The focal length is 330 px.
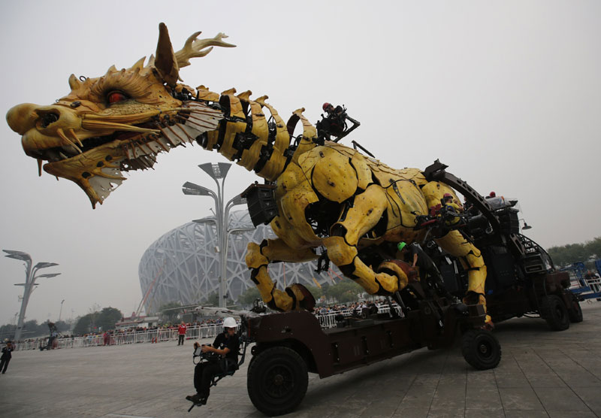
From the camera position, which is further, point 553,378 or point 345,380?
point 345,380

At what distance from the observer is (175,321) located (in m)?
55.8

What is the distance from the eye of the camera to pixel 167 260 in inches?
2859

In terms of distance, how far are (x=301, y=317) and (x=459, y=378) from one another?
2.38m

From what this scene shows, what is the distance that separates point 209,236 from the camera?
69.9 m

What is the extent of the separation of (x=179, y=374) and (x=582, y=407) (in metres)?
7.54

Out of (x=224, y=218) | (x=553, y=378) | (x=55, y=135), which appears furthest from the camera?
(x=224, y=218)

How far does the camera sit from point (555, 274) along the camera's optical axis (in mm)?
7914

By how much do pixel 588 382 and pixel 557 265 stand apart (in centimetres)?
5451

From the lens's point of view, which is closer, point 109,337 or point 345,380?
point 345,380

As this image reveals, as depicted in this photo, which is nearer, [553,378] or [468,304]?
[553,378]

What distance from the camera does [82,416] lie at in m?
4.70

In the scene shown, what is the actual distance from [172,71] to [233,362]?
3792 mm

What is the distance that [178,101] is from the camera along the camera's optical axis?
437 cm

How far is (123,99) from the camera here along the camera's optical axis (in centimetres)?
400

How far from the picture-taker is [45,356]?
661 inches

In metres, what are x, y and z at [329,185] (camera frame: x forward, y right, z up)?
(4.98, 0.44, 0.36)

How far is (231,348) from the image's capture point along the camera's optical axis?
159 inches

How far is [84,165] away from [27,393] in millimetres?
6326

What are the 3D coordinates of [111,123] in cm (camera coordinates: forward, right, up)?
(373, -214, 97)

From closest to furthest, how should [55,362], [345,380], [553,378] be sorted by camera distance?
1. [553,378]
2. [345,380]
3. [55,362]

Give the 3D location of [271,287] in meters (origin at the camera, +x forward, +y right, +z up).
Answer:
(5.36, -0.47, -1.28)

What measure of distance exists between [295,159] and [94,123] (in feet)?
9.03
